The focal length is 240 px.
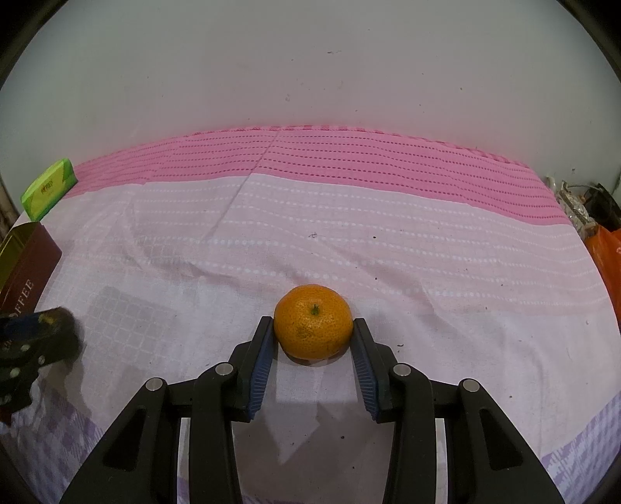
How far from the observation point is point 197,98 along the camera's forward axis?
10.92 inches

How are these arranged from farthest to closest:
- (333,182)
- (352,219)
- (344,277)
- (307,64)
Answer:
(307,64)
(333,182)
(352,219)
(344,277)

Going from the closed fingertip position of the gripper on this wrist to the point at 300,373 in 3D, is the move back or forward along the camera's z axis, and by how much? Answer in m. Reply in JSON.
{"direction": "back", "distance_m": 0.019}

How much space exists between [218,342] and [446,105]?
1.298 ft

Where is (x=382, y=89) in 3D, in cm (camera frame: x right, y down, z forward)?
(10.0, -24.1, 25.8)

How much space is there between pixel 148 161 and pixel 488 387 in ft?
1.477

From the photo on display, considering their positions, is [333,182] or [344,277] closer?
[344,277]

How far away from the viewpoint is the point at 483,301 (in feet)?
0.448

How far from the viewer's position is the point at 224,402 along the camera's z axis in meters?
0.063

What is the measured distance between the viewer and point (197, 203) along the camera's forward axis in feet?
0.649

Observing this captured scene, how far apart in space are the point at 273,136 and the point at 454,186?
0.237 meters

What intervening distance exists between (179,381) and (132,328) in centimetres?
5.3

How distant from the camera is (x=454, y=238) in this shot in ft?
0.576

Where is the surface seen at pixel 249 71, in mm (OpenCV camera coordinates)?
(-86, -271, 251)

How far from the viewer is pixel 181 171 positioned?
0.792 feet

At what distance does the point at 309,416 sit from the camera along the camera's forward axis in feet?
0.315

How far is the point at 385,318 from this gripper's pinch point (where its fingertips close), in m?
0.042

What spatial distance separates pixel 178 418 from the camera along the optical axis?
6.2cm

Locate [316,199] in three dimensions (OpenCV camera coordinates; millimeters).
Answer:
(5, -54, 200)

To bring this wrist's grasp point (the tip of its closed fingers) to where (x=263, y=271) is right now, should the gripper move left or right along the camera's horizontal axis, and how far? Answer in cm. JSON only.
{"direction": "left", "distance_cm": 3.1}

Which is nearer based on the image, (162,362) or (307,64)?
(162,362)

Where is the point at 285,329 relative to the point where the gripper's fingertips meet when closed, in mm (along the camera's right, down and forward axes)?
(-12, -7, -27)

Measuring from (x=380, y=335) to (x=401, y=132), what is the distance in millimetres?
310

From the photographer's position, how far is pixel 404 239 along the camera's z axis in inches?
6.76

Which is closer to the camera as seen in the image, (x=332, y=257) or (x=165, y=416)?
(x=165, y=416)

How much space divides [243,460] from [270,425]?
24 millimetres

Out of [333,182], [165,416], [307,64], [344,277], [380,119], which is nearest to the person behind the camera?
[165,416]
